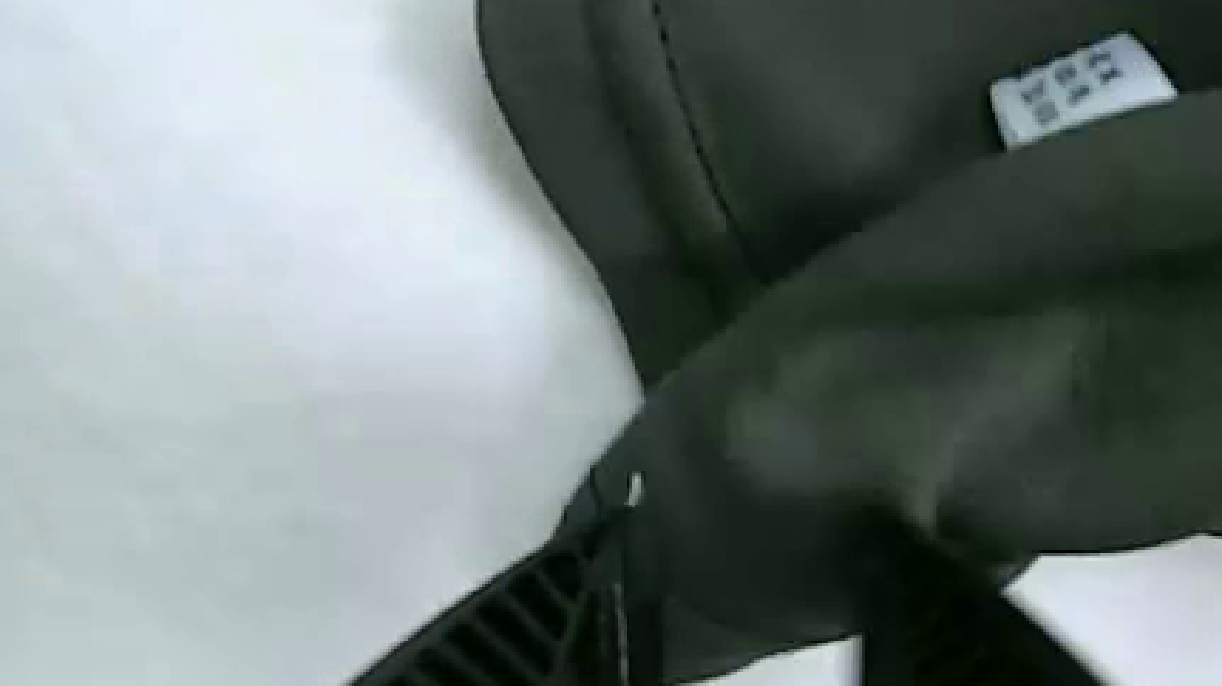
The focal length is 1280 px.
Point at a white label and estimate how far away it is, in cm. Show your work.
Location: (1112, 77)
Endpoints: (997, 113), (1157, 63)
Span in the image = √((1157 - 997)² + (113 - 63)²) = 168 px
True span ≈ 1.7 cm
Distance = focal length × true span / span in the image = 1280 × 1.7 / 168 = 13.0 cm
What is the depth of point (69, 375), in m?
0.158
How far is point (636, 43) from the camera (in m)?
0.133
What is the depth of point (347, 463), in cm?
16.1
